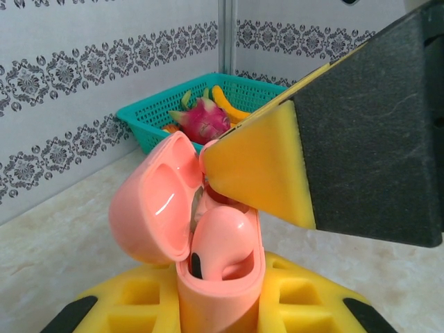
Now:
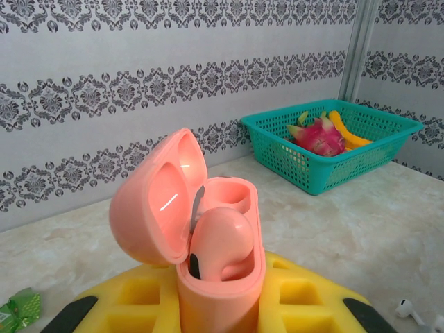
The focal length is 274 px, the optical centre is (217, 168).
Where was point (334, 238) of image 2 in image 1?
hidden
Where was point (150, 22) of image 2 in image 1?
out of view
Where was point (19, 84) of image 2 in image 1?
out of view
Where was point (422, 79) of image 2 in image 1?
[287, 46]
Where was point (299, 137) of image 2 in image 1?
[183, 122]
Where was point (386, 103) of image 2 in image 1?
[262, 71]
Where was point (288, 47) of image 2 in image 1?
[153, 23]
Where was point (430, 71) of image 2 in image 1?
[293, 39]
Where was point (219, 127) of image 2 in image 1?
[92, 127]
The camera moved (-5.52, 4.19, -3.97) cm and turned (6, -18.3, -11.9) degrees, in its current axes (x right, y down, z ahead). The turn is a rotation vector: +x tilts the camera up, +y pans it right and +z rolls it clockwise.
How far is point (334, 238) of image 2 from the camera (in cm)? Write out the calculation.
Same point in image 1: hidden, so can't triangulate
Depth by eye ~ 44.6 cm
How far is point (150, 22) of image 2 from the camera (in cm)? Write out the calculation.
Same point in image 1: out of view, so can't triangulate
Depth by eye ~ 46.0 cm
